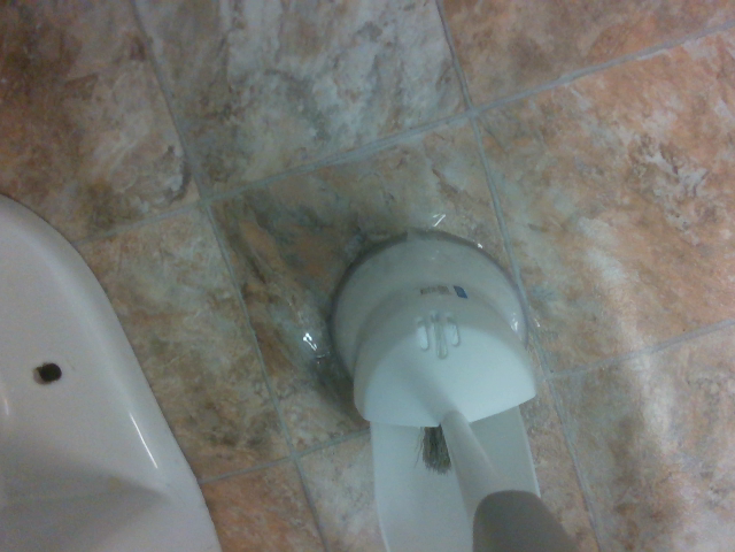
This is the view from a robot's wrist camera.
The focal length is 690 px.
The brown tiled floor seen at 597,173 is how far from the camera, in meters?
0.360m
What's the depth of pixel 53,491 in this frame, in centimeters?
37.8cm
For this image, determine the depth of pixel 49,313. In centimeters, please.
36.0cm
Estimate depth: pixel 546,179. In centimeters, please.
36.1cm
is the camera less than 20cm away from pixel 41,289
no
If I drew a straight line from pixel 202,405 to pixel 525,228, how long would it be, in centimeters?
19.9cm
